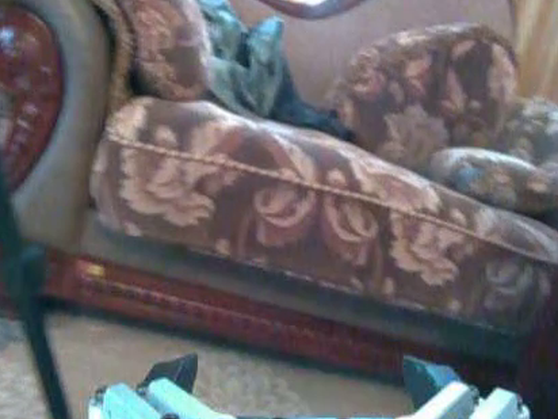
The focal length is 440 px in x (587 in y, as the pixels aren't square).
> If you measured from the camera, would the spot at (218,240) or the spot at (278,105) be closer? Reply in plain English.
That's the spot at (218,240).
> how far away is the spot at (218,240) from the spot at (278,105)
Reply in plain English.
Somewhere around 66 cm.
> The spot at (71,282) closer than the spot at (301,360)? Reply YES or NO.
YES
